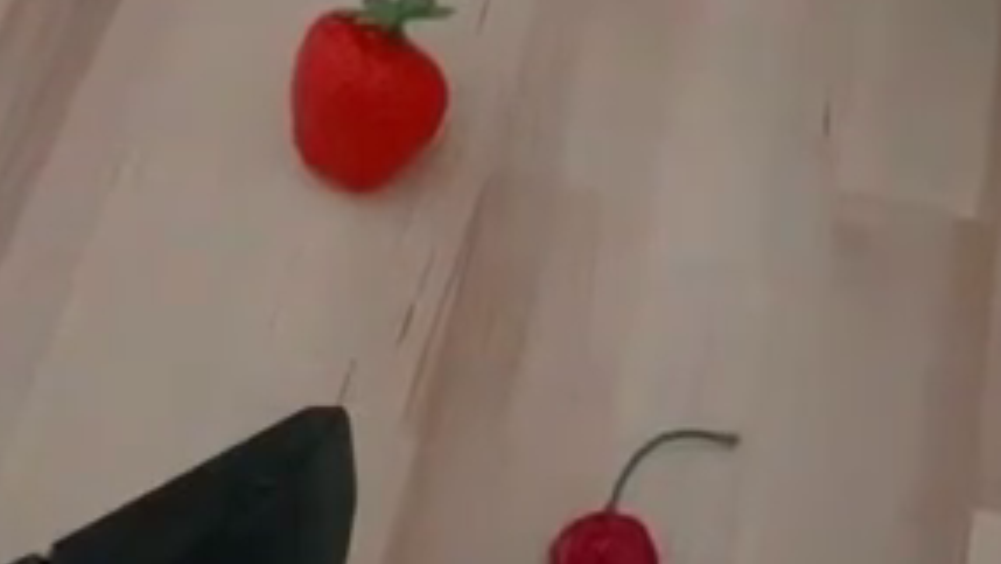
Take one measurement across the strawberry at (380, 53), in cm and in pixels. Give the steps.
True span ≈ 3.2 cm
Edge pixels: (301, 42), (433, 61)
Span in pixels = √((433 − 301)² + (61 − 42)²) = 133 px
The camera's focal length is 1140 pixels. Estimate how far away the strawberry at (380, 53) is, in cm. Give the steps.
Depth = focal length × true span ÷ span in pixels = 1140 × 3.2 ÷ 133 = 27.4 cm
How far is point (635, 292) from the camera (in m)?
0.30
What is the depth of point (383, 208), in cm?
29.6
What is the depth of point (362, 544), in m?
0.27
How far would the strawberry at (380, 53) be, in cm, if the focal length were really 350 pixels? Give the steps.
Depth = focal length × true span ÷ span in pixels = 350 × 3.2 ÷ 133 = 8.4 cm
